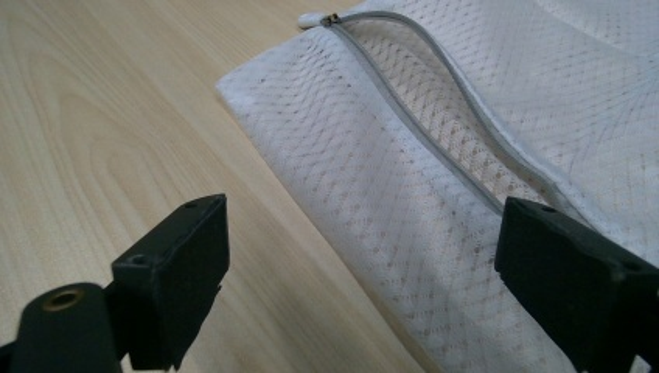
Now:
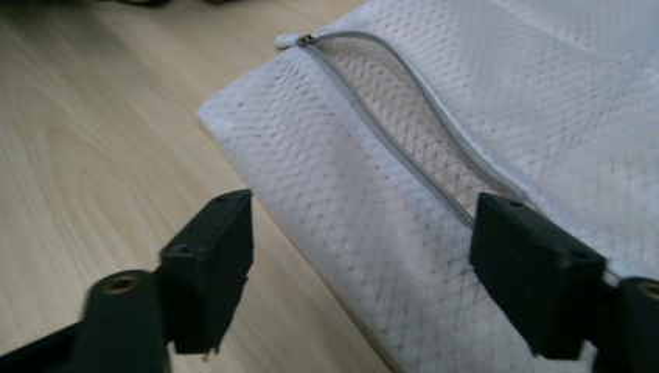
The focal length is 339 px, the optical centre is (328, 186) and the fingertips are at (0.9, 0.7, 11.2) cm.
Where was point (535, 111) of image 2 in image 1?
[564, 104]
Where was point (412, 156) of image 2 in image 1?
[439, 141]
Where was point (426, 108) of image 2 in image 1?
[454, 93]
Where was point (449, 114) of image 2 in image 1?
[480, 101]
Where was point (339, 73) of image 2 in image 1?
[365, 54]
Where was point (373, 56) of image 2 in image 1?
[399, 40]
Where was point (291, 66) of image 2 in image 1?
[315, 44]
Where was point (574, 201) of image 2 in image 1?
[604, 196]
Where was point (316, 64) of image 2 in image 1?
[342, 44]
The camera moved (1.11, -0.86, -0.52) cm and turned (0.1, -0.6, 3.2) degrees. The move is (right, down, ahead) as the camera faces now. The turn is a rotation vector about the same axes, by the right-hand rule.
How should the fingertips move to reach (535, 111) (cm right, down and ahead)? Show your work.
Match in image 1: (564, 104)
Lens distortion: small
Without the rotation = (564, 104) rotated by (-0.1, 0.6, -3.2) degrees = (564, 91)
Parallax in x = 564 - 535 = 29 px
Pixels from centre = 564 - 328 = 236 px
Depth = (focal length · move right - pixels from centre · move ahead) / parallax = (339 · 1.11 - 236 · (-0.52)) / 29 = (376.29 - (-122.72)) / 29 = 499.01 / 29 = 17.2 cm
Right of the camera = (x - centre x) · depth / focal length = (535 - 328) · 17.2 / 339 = 10.5 cm
Down from the camera = (y - centre y) · depth / focal length = (111 - 186) · 17.2 / 339 = -3.8 cm
Offset = (right, down, depth) - fingertips = (10.5, -3.8, 17.2) - (0.9, 0.7, 11.2) = (9.6, -4.5, 6.0) cm
Would the fingertips close on that exact spot? no
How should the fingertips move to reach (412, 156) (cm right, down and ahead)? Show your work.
Match in image 1: (439, 141)
Lens distortion: small
Without the rotation = (439, 141) rotated by (-0.1, 0.6, -3.2) degrees = (440, 135)
Parallax in x = 440 - 412 = 28 px
Pixels from centre = 440 - 328 = 112 px
Depth = (focal length · move right - pixels from centre · move ahead) / parallax = (339 · 1.11 - 112 · (-0.52)) / 28 = (376.29 - (-58.24)) / 28 = 434.53 / 28 = 15.5 cm
Right of the camera = (x - centre x) · depth / focal length = (412 - 328) · 15.5 / 339 = 3.8 cm
Down from the camera = (y - centre y) · depth / focal length = (156 - 186) · 15.5 / 339 = -1.4 cm
Offset = (right, down, depth) - fingertips = (3.8, -1.4, 15.5) - (0.9, 0.7, 11.2) = (2.9, -2.1, 4.3) cm
Would the fingertips close on that exact spot? no
